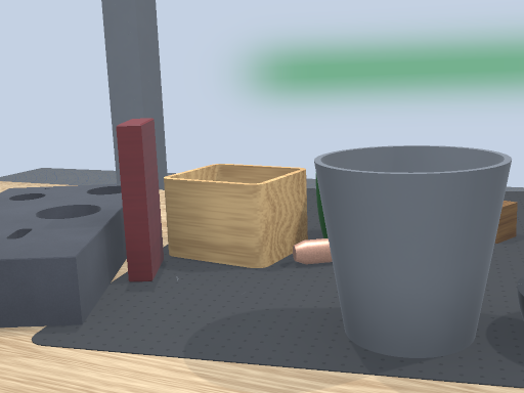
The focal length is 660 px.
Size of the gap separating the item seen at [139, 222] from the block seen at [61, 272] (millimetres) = 12
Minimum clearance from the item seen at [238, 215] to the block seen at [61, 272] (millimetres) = 28
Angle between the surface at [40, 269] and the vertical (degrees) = 0
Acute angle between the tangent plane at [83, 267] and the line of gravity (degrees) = 0
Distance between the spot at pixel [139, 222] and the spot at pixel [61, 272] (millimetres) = 72
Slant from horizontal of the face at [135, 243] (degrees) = 90
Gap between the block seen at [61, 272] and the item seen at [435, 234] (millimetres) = 128
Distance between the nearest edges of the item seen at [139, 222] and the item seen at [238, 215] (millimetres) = 9
